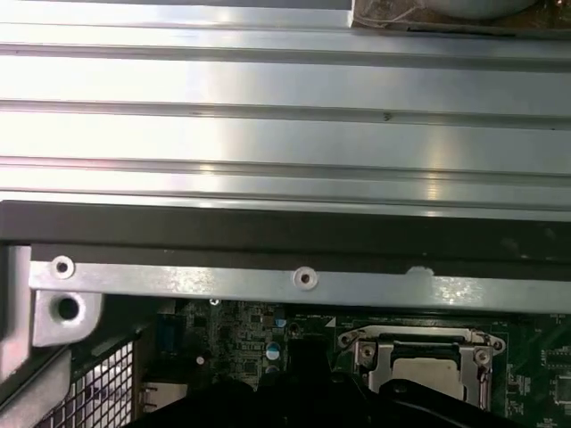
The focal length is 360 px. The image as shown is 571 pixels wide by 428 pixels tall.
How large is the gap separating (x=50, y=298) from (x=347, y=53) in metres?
0.24

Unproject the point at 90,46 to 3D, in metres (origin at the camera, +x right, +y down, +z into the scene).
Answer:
(-0.135, -0.120, 0.246)

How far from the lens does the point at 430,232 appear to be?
7.0 cm

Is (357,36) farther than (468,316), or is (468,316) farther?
(357,36)

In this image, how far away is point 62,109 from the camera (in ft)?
0.80

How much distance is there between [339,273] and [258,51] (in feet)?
0.72

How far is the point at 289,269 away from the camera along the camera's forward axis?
0.07m

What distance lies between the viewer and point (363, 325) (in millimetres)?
218

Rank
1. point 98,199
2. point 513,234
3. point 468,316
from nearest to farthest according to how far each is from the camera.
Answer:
point 513,234, point 468,316, point 98,199

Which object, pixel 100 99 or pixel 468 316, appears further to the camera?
pixel 100 99

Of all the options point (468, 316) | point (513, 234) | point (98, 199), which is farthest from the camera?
point (98, 199)

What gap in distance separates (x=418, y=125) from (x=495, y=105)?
0.06m

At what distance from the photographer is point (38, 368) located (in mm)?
87

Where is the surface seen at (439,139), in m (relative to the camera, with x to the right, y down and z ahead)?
(0.108, -0.055, 0.245)

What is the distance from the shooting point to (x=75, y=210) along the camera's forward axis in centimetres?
7.1

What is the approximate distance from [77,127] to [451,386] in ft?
0.97

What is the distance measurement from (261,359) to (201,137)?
0.499 ft

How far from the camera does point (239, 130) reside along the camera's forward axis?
0.24m

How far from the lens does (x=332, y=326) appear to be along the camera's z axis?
21.9cm

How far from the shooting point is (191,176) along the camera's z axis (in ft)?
0.80

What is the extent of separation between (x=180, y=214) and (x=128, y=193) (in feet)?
0.63

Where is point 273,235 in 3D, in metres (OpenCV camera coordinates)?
(-0.002, 0.004, 0.070)
